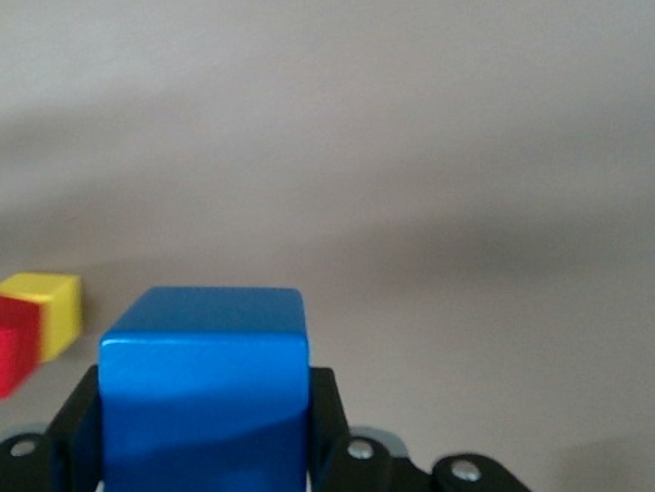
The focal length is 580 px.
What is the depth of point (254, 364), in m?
0.133
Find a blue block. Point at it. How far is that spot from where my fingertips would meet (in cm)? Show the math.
Where the fingertips would meet: at (213, 399), depth ≈ 16.4 cm
Blue block: at (204, 365), depth ≈ 13.4 cm
Forward = object depth - fingertip depth = 13.4 - 16.4 = -3.0 cm
Right of the fingertips ≈ 0.0 cm
Down from the fingertips ≈ -1.9 cm
Straight-line distance = √(forward² + right² + down²) = √((-3.0)² + 0.0² + (-1.9)²) = 3.6 cm
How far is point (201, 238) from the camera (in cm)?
42.9
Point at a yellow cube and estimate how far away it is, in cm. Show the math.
Location: (57, 292)
Edge pixels: (25, 272), (74, 339)
Span in pixels = √((74 - 25)² + (339 - 272)²) = 83 px
True span ≈ 6.3 cm
Depth = focal length · true span / span in pixels = 580 · 6.3 / 83 = 44.0 cm
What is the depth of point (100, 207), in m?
0.435
